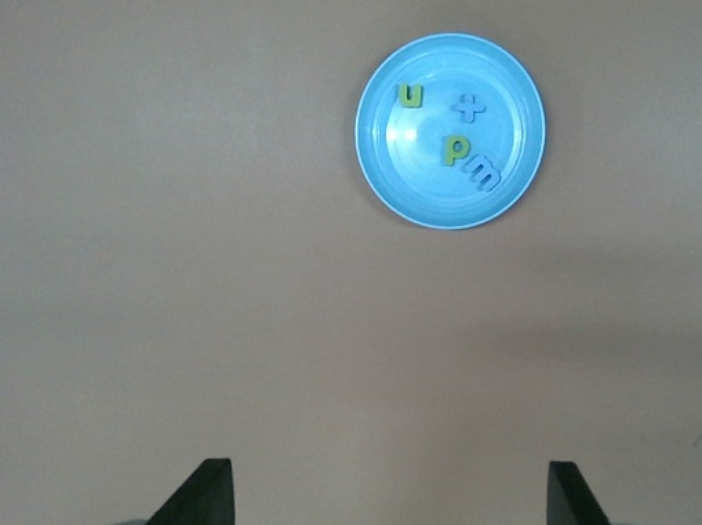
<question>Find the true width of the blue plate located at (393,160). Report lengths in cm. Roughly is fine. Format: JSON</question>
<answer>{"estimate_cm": 20}</answer>
